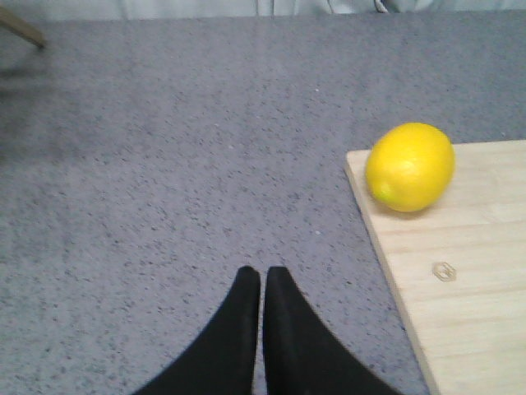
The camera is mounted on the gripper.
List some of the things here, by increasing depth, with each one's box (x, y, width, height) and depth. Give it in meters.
- yellow lemon: [365, 123, 89, 88], 0.311 m
- wooden cutting board: [346, 141, 180, 254], 0.314 m

